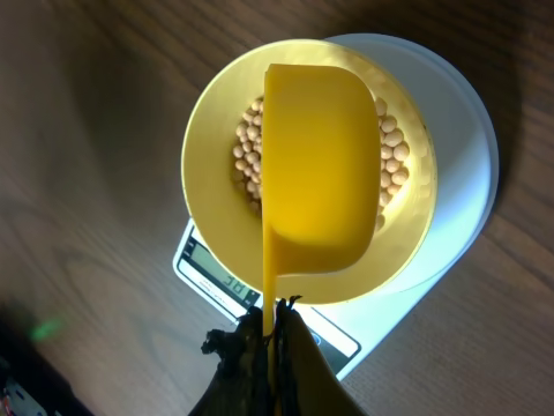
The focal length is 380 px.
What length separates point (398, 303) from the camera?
225 mm

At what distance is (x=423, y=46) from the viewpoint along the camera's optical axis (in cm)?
19.0

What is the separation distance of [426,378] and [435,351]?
0.022m

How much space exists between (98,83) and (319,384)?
30.7cm

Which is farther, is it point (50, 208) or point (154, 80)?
point (50, 208)

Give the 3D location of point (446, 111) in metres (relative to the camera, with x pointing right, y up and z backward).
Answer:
(0.078, 0.045, -0.177)

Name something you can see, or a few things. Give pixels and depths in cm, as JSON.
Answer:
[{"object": "yellow scoop", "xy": [319, 173], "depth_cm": 9.7}]

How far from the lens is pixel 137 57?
0.906ft

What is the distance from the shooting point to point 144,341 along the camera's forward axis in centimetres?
35.1

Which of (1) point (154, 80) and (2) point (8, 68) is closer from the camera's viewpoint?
(1) point (154, 80)

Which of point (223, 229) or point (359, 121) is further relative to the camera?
point (223, 229)

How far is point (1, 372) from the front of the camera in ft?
1.392

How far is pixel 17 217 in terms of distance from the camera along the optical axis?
37.8cm

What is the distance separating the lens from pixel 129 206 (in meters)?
0.315

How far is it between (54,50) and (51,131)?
7.0cm

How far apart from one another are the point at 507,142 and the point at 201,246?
7.97 inches

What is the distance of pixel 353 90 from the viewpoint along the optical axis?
0.104 metres

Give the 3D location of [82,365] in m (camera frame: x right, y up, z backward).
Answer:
(-0.214, -0.173, -0.400)
